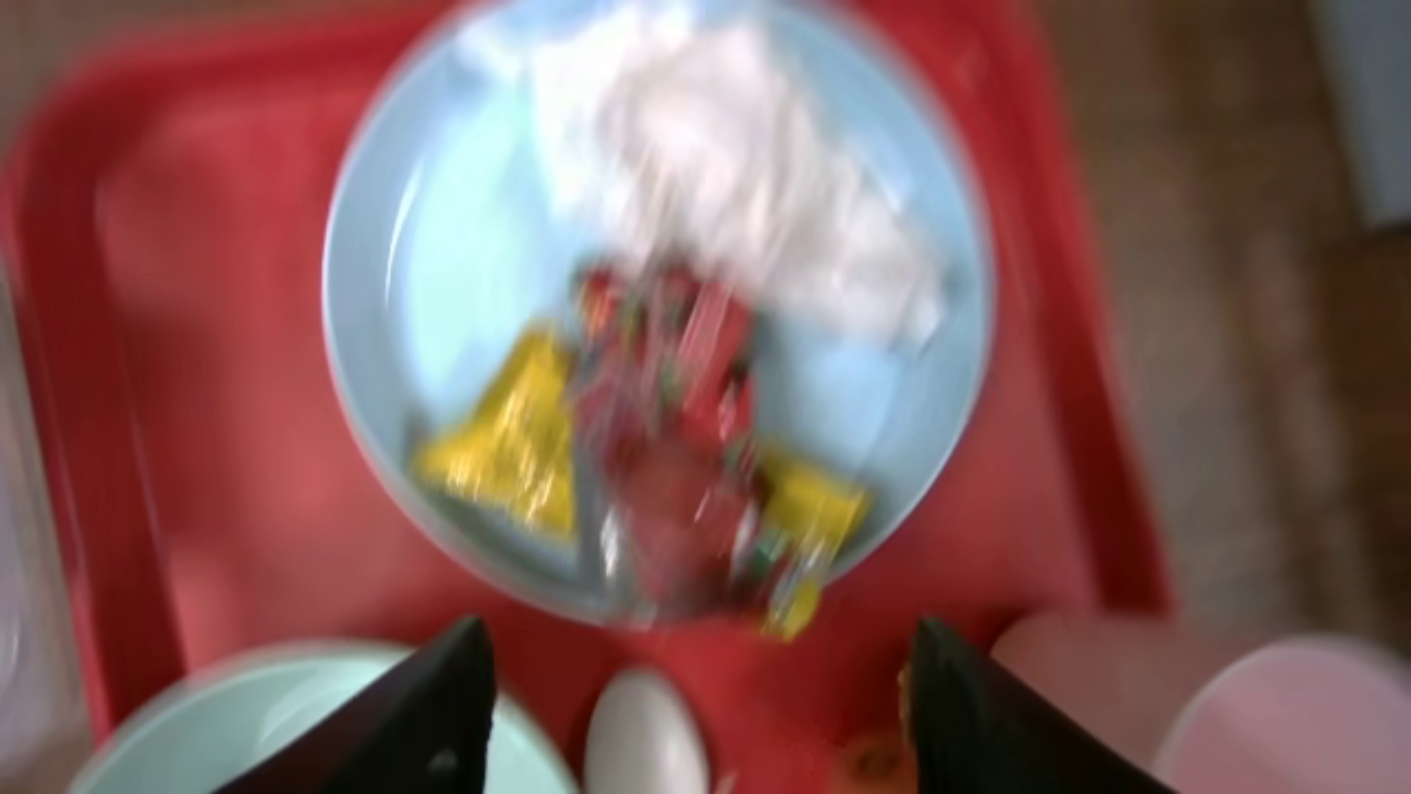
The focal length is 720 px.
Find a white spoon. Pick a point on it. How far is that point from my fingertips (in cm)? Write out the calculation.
Where the fingertips would meet: at (698, 653), depth ≈ 9.5 cm
White spoon: at (644, 759), depth ≈ 20.0 cm
Forward = object depth - fingertip depth = 20.0 - 9.5 = 10.5 cm
Right of the fingertips ≈ -1.6 cm
Down from the fingertips ≈ 6.7 cm
Straight-line distance = √(forward² + right² + down²) = √(10.5² + (-1.6)² + 6.7²) = 12.6 cm
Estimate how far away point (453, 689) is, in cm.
8.0
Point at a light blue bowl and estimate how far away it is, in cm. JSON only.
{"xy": [453, 254], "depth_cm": 20.7}
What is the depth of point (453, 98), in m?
0.202
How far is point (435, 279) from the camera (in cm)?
20.6
